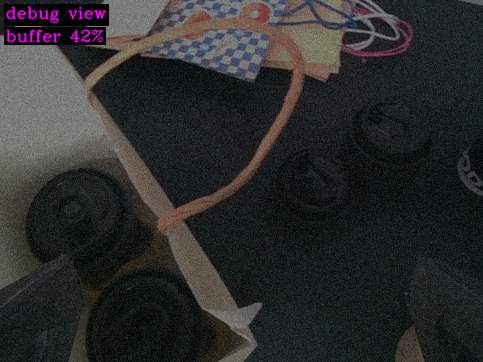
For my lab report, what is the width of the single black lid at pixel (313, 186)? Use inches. 3.2 in
